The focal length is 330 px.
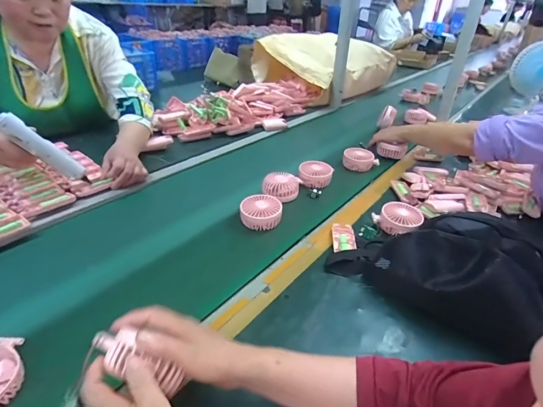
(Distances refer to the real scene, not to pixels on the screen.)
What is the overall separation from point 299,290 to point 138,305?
0.291 m

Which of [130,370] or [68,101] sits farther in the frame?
[68,101]

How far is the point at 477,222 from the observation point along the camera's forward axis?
58.7 cm

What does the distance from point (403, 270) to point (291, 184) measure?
346 millimetres

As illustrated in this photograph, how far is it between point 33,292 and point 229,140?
61.9 cm

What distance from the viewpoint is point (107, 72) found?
102.9cm

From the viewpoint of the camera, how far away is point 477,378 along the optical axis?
0.973ft

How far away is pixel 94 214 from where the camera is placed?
75.4 cm

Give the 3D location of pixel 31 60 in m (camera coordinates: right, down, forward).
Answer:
(-0.635, -0.382, 0.959)

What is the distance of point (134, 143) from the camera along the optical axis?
94.0cm

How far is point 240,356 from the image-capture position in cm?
36.7

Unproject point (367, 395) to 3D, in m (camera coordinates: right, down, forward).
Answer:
(0.105, 0.211, 0.354)

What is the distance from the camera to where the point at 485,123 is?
705 mm

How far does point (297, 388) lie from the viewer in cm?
36.3

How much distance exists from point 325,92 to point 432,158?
0.516 metres

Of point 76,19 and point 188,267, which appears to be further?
point 76,19

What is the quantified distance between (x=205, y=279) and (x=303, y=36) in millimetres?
1123

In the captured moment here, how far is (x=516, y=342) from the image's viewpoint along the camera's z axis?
472mm

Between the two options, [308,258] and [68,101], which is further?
[68,101]

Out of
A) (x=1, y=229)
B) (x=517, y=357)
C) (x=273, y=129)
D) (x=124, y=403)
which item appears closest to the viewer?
(x=124, y=403)

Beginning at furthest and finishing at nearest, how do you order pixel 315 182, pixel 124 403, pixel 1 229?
pixel 315 182 → pixel 1 229 → pixel 124 403

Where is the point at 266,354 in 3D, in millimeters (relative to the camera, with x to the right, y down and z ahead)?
(-4, 170, 377)

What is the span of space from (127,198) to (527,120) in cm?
89.5
